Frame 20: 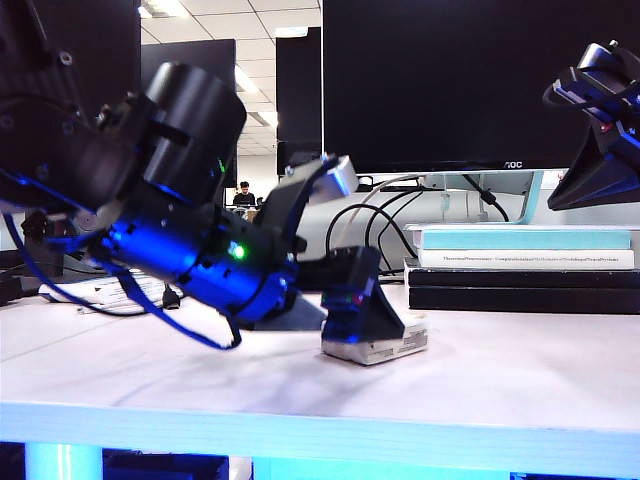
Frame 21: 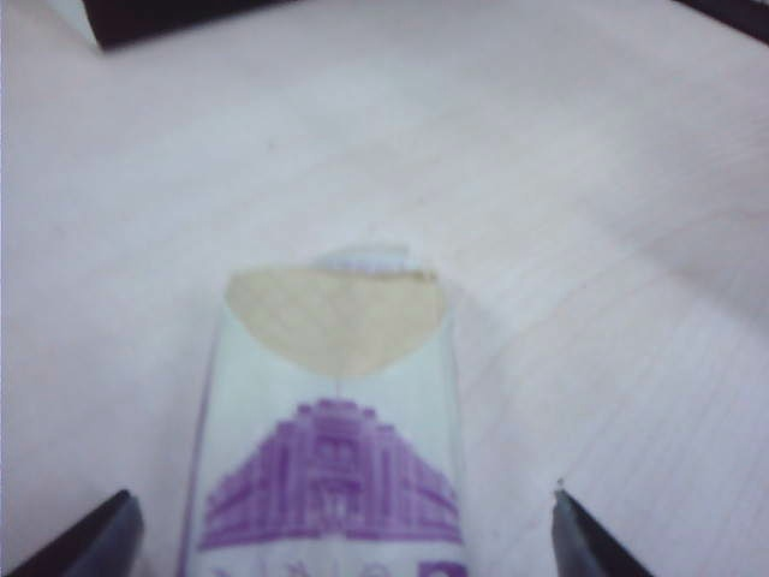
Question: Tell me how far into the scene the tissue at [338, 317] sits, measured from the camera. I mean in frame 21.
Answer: approx. 11.8 cm

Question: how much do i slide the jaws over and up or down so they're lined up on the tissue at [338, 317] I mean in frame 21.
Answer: left by 0.3 cm, then up by 1.7 cm

